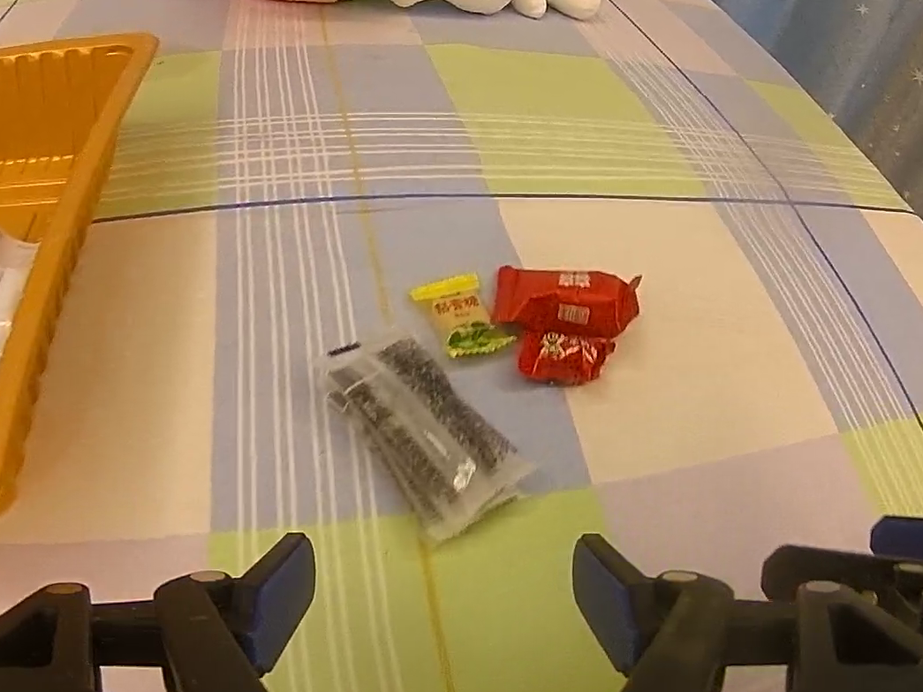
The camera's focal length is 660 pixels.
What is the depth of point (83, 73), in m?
0.288
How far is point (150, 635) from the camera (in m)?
0.085
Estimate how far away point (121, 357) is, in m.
0.259
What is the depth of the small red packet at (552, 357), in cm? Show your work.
Physical size ≈ 3.7 cm
Opposite edges: (518, 353), (604, 365)
Size in the image = sqrt((604 - 518)^2 + (365 - 353)^2) = 87 px
Depth = focal length * physical size / size in the image = 660 * 3.7 / 87 = 28.1 cm
